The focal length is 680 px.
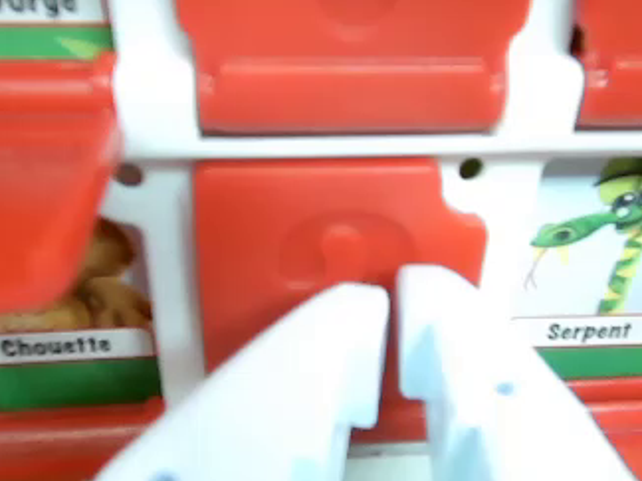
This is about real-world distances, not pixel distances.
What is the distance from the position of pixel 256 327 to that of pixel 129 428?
2.0 cm

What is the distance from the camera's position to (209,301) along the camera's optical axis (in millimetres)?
68

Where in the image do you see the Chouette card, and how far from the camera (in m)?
(60, 337), 0.080 m

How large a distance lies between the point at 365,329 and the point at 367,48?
2.4cm

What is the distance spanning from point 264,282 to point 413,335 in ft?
0.050

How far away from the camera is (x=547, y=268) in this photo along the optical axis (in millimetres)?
79

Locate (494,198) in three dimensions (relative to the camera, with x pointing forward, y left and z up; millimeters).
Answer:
(67, -17, 4)

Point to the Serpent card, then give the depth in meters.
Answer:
(617, 256), 0.079 meters

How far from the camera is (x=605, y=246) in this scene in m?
0.078

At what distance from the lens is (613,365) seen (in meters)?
0.088

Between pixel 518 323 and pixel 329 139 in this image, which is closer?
pixel 329 139

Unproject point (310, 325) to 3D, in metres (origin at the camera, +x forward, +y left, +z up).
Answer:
(0.061, 0.001, -0.008)

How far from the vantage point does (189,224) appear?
66 mm

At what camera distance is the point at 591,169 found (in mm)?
72

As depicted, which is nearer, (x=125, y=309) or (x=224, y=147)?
(x=224, y=147)

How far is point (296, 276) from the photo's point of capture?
67mm

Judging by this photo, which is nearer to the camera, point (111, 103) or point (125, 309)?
point (111, 103)

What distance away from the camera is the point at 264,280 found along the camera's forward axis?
0.219ft
